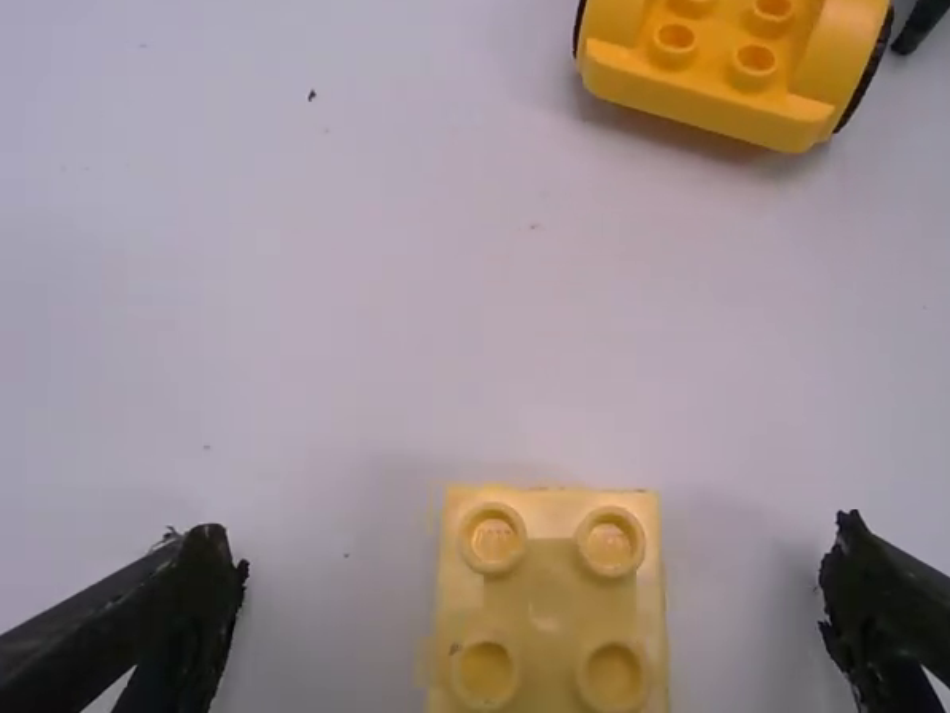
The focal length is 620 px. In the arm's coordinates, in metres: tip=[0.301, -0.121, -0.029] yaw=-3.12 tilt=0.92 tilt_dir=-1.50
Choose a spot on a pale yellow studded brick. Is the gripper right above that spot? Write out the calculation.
Pale yellow studded brick: at (549, 618)
Going straight down, the gripper lands at: (526, 562)
Offset right in the image ≈ 0.004 m
Offset up in the image ≈ -0.008 m
Image right, in the arm's axes = (cos(yaw), sin(yaw)) = (cos(-3.12), sin(-3.12)) = (-1.000, -0.022)
Image up, in the arm's axes = (-sin(yaw), cos(yaw)) = (0.022, -1.000)
Move = offset right × image right + offset up × image up = 0.004 × (-1.000, -0.022) + (-0.008) × (0.022, -1.000) = (-0.004, 0.008) m
Goal = tip + move = (0.301, -0.121) + (-0.004, 0.008) = (0.297, -0.113) m
Distance to move = √((-0.004)² + 0.008²) = 0.009 m
Lined up (within 0.02 m)? 0.009 < 0.02, so yes
